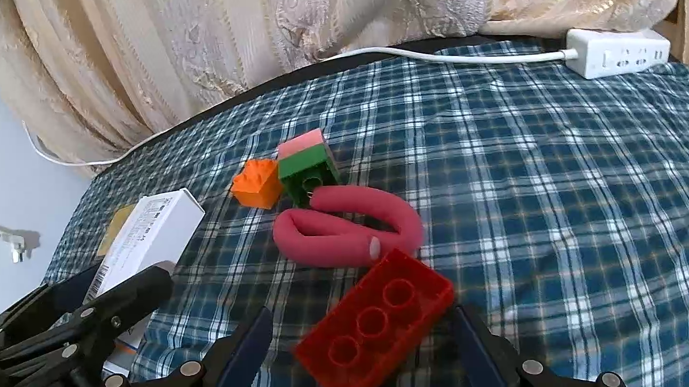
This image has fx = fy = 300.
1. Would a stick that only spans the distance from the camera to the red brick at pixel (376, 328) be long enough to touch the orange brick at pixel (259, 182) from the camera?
No.
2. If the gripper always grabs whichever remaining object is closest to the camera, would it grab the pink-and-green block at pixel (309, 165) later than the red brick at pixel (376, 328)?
Yes.
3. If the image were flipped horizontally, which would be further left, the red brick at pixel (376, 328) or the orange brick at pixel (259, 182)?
The red brick.
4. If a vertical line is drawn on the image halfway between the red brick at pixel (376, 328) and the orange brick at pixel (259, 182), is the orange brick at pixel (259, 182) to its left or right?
Left.
